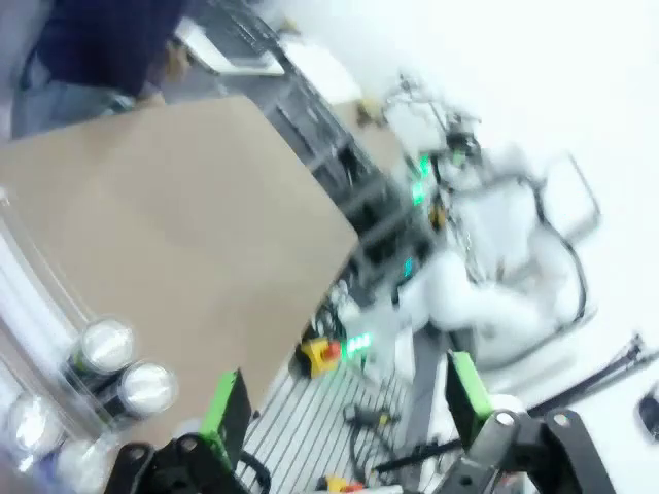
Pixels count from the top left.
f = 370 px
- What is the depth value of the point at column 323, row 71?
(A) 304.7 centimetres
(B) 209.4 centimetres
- (A) 304.7 centimetres
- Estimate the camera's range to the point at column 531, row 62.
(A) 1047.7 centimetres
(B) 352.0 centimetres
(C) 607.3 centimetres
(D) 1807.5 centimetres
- (B) 352.0 centimetres
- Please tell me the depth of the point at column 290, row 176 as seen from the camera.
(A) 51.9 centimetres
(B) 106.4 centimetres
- (B) 106.4 centimetres
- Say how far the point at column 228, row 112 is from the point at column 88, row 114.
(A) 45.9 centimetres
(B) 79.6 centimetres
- (A) 45.9 centimetres
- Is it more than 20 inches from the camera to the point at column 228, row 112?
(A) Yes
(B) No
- (A) Yes
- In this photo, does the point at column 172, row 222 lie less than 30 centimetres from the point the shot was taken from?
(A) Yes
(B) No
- (B) No
